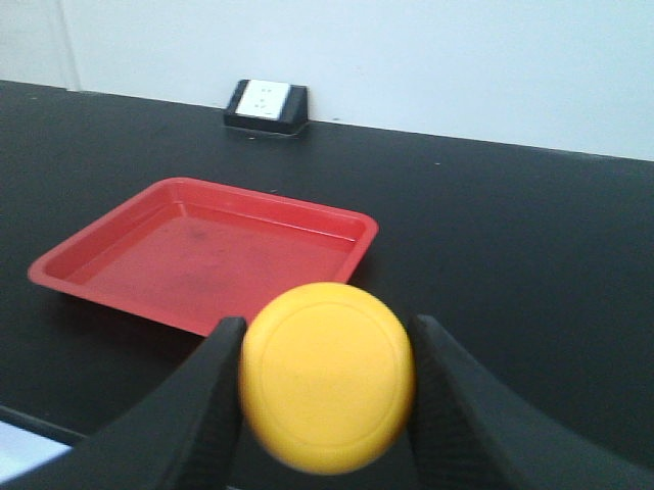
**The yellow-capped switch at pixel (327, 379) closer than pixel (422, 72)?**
yep

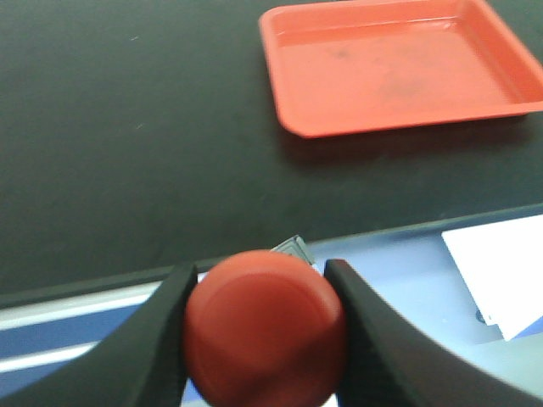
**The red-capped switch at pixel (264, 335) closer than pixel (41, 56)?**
yep

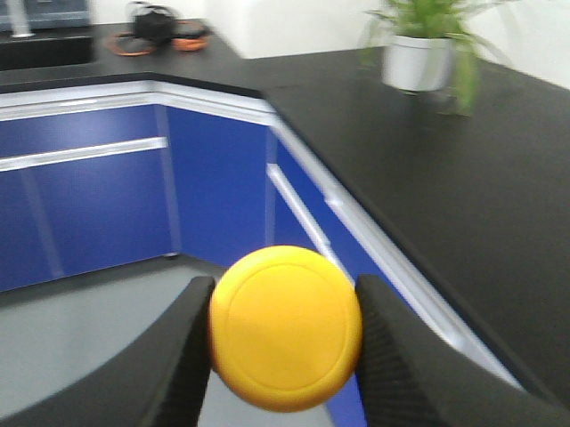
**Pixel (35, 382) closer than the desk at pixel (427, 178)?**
nope

